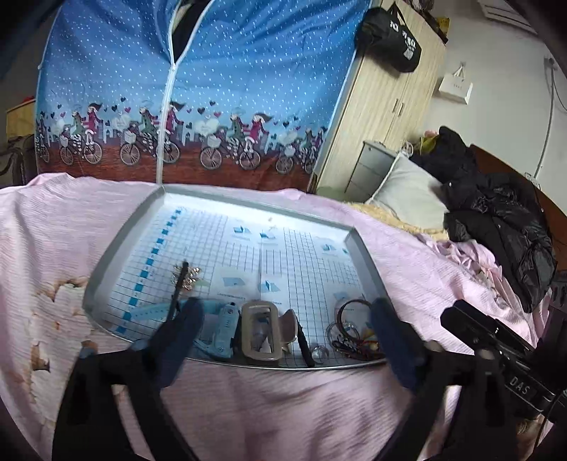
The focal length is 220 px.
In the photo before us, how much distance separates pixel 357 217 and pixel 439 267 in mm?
217

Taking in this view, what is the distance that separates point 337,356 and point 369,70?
1.259 metres

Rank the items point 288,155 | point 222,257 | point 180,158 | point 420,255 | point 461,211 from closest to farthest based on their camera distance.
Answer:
point 222,257
point 420,255
point 461,211
point 180,158
point 288,155

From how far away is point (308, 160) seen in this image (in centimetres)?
107.0

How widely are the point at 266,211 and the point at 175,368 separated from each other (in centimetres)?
30.5

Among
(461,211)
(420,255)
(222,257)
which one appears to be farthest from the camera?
(461,211)

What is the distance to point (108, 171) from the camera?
2.190ft

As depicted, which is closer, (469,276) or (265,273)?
(265,273)

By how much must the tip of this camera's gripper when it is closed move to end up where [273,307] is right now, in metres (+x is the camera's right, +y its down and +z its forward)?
(-0.012, 0.033, 0.078)

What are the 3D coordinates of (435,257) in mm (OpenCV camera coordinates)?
(323, 39, 385)

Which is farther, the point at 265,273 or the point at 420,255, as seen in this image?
the point at 420,255

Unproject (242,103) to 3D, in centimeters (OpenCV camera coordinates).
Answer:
(-16.9, -53.5, 72.9)

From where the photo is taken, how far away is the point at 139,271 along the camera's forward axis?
0.700ft

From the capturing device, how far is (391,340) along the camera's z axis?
8.1 cm

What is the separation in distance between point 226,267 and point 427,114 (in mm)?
1668

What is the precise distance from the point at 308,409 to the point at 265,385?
4.6cm

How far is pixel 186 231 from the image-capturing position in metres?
0.290

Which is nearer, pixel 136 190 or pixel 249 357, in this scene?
pixel 249 357

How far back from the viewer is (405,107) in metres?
1.028

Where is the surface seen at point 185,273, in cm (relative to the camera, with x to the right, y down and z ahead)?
(-11.0, 3.8, 22.2)

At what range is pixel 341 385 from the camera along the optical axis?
0.180 m

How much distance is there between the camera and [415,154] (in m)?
0.899

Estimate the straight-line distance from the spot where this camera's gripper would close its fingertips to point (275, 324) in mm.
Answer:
77

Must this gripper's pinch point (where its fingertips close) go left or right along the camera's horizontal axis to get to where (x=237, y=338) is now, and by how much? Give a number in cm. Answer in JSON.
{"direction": "left", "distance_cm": 4.2}

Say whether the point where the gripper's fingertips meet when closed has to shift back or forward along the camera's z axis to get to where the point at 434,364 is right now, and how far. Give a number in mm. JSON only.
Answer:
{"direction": "back", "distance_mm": 75}

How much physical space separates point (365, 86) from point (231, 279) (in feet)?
3.883

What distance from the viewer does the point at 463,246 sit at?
0.532 m
